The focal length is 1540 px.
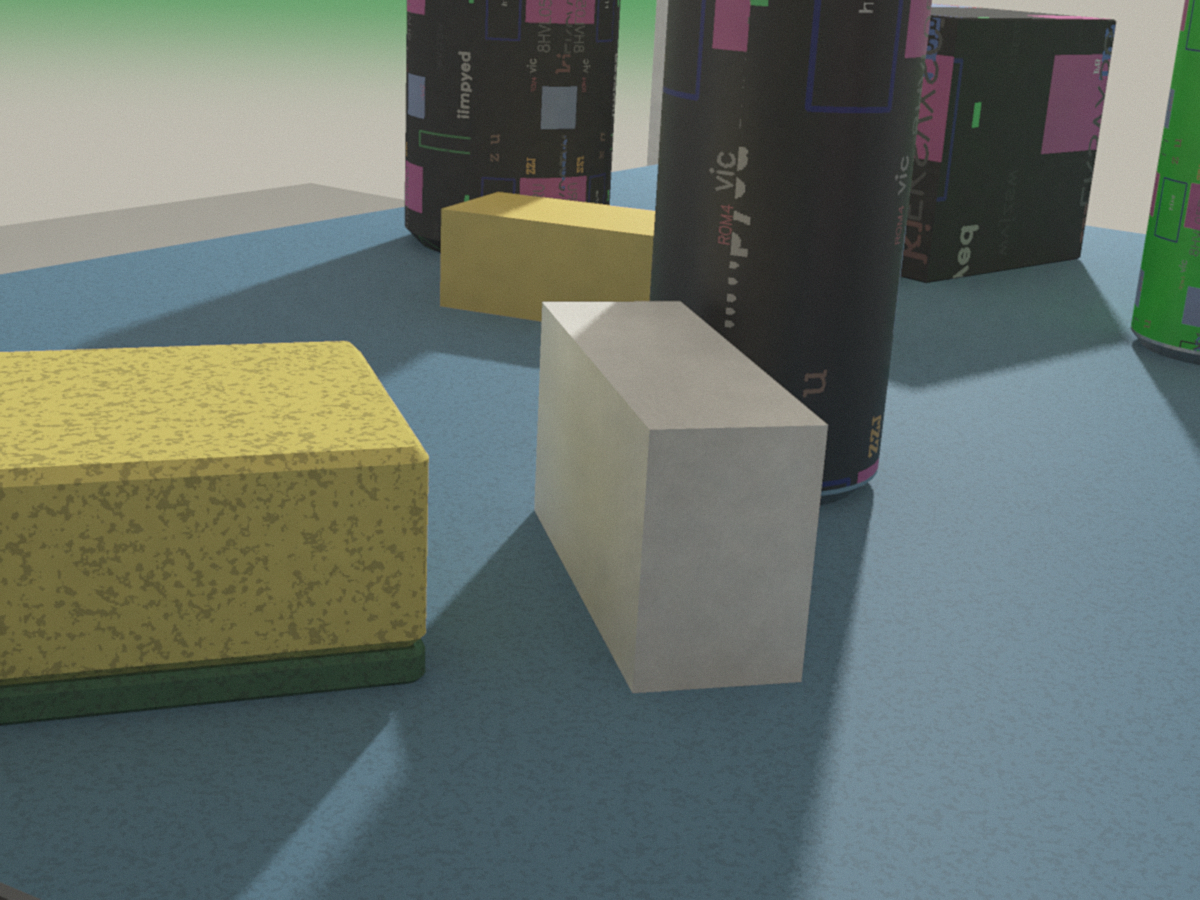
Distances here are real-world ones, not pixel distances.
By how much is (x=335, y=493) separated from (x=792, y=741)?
7.7 centimetres

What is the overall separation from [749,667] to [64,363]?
12.6cm

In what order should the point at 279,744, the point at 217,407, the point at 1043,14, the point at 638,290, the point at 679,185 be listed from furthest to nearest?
the point at 1043,14, the point at 638,290, the point at 679,185, the point at 217,407, the point at 279,744

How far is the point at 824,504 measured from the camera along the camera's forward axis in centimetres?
32.7

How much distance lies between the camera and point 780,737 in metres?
0.231

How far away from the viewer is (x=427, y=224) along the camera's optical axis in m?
0.549

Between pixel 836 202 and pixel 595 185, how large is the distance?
0.260 metres

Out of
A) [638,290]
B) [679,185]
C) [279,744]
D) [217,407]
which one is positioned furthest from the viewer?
[638,290]

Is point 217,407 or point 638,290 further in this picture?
point 638,290

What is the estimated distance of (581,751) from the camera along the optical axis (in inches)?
8.82

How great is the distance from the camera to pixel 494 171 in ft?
1.745

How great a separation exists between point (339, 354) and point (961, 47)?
1.062ft

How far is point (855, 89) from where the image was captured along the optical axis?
0.963 ft

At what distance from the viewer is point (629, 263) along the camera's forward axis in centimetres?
45.0

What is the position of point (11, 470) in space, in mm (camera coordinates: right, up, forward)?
(-81, -3, 212)

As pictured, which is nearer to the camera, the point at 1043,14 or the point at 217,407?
the point at 217,407

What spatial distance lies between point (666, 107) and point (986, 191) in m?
0.274

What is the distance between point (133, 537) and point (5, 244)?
16.683ft

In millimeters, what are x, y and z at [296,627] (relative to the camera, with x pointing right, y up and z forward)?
(-46, -27, 231)

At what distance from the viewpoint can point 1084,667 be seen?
25.9 centimetres

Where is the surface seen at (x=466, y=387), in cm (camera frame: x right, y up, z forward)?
(-3.4, 1.6, 39.7)

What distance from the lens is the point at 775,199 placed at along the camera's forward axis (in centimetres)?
29.9

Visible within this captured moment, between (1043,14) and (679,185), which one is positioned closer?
(679,185)
